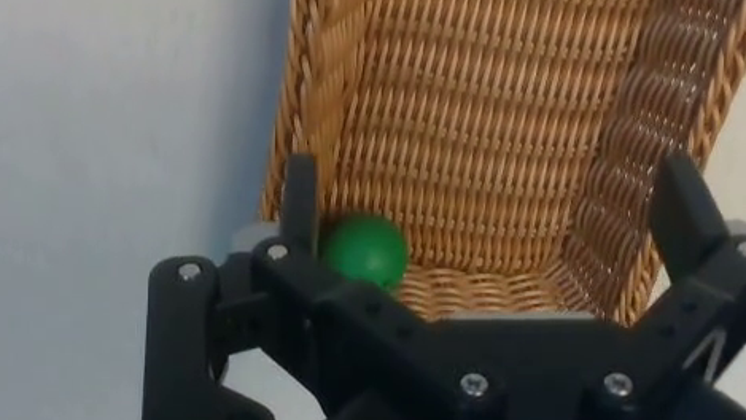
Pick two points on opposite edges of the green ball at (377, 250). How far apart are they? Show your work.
Actual size ≈ 4.1 cm
Opposite edges: (329, 237), (407, 259)
Size in the image = √((407 - 329)² + (259 - 237)²) = 81 px
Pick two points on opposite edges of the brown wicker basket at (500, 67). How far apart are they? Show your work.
Actual size ≈ 19.0 cm
Opposite edges: (281, 104), (725, 115)
Size in the image = √((725 - 281)² + (115 - 104)²) = 444 px
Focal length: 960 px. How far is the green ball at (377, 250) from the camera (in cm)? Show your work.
Depth = focal length × actual size / size in the image = 960 × 4.1 / 81 = 48.6 cm
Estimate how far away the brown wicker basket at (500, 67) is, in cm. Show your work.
Depth = focal length × actual size / size in the image = 960 × 19.0 / 444 = 41.1 cm
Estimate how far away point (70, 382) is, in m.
0.57
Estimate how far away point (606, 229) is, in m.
0.48
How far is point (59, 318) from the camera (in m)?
0.55
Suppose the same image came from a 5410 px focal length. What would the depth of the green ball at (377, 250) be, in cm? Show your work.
Depth = focal length × actual size / size in the image = 5410 × 4.1 / 81 = 273.8 cm
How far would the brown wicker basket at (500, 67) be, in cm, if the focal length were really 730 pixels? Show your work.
Depth = focal length × actual size / size in the image = 730 × 19.0 / 444 = 31.2 cm
